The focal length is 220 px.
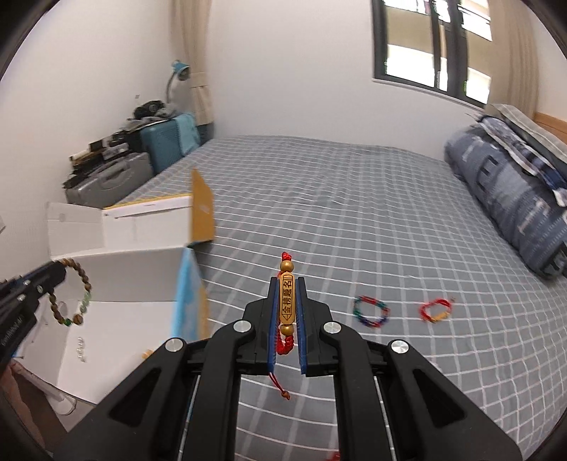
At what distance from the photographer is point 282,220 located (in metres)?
0.578

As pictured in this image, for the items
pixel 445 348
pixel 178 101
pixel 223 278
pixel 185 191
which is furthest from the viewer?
pixel 178 101

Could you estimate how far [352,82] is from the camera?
2.967 ft

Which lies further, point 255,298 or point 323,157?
point 323,157

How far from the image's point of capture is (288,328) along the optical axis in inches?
4.37

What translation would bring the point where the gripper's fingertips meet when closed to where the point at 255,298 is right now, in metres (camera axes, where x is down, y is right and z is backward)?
(0.078, -0.059, -0.224)

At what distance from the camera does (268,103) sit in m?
1.083

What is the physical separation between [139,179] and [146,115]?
14.96 inches

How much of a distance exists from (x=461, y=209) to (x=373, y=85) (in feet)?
2.422

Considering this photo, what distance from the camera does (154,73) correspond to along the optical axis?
87.5 cm

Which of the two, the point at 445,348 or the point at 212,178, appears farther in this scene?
the point at 212,178

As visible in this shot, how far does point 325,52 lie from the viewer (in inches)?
33.14

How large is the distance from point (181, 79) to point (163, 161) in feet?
1.777

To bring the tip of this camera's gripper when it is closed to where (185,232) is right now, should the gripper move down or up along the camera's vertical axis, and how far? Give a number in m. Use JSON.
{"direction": "up", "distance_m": 0.034}

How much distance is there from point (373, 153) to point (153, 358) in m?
1.129

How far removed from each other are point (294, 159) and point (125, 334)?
91.0 cm

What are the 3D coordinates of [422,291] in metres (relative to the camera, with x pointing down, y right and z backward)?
(0.118, 0.258, -0.355)

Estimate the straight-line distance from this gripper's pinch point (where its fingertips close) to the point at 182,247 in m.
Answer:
0.214

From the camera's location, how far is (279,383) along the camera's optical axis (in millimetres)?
233

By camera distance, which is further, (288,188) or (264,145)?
(264,145)

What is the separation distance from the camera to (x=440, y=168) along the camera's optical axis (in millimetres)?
887

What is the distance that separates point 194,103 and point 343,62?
33.98 inches

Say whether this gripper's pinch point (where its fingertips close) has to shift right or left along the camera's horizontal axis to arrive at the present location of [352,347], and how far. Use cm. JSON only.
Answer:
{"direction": "right", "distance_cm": 2.0}

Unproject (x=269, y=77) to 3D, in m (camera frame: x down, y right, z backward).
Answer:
(-0.849, -0.110, -0.990)

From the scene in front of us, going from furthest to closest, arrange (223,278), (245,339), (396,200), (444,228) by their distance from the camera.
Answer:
(396,200), (444,228), (223,278), (245,339)

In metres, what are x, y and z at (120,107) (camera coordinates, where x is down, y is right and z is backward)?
(-0.669, -0.918, -0.771)

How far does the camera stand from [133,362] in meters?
0.224
